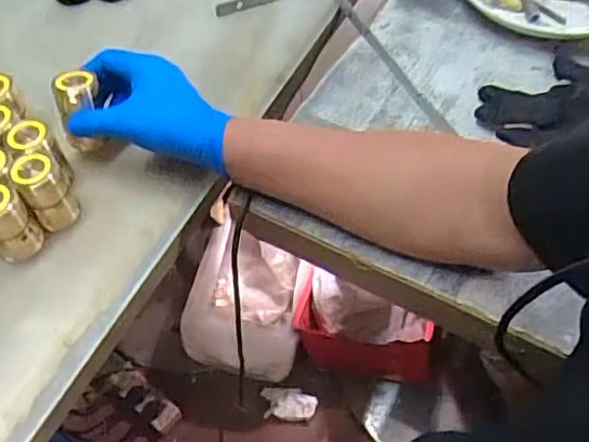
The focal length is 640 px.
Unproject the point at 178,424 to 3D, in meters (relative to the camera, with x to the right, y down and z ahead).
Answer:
(-0.217, 0.382, 1.198)

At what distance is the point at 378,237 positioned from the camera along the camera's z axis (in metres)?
0.505

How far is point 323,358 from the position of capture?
1.188 meters

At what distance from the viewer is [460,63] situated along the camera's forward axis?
2.110ft

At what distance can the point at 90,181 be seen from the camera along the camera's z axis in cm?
57.9

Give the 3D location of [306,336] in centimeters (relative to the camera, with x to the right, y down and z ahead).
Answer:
(2.2, 21.2, 116.7)

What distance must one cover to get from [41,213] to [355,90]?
31.3 cm

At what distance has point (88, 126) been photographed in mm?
538

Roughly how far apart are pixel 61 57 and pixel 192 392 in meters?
0.739

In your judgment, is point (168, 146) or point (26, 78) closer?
point (168, 146)

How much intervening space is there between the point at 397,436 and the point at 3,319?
2.723 feet

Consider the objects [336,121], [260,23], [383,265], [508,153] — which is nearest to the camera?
[508,153]

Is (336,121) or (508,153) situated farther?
(336,121)

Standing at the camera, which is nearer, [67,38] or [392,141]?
[392,141]

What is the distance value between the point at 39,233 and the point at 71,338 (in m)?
0.103

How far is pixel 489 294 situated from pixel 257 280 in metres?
0.804

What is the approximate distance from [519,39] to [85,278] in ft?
1.580

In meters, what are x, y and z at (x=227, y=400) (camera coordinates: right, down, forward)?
(-0.128, 0.345, 1.222)

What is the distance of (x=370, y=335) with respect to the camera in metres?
1.123

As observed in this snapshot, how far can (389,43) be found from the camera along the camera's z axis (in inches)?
26.14

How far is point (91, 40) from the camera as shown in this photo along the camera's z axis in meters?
0.703

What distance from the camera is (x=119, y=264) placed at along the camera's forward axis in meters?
0.535

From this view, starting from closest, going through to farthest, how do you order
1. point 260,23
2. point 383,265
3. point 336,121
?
point 383,265, point 336,121, point 260,23
